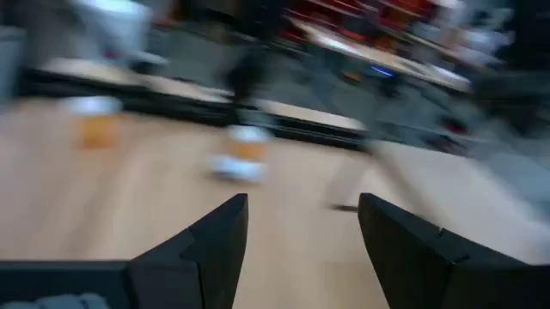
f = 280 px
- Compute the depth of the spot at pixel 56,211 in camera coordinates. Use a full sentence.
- The z-distance from the camera to the spot at pixel 56,211 is 0.316 m.
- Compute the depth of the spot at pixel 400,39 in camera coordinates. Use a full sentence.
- The z-distance from the camera to the spot at pixel 400,39 is 3.596 m.
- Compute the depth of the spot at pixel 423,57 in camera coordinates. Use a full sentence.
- The z-distance from the camera to the spot at pixel 423,57 is 3.252 m.
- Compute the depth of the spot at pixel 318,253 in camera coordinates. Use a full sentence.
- The z-distance from the camera to the spot at pixel 318,253 is 0.389 m.
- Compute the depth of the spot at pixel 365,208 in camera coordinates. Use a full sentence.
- The z-distance from the camera to the spot at pixel 365,208 is 0.099 m.
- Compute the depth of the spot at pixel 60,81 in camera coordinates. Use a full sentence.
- The z-distance from the camera to the spot at pixel 60,81 is 0.488 m.
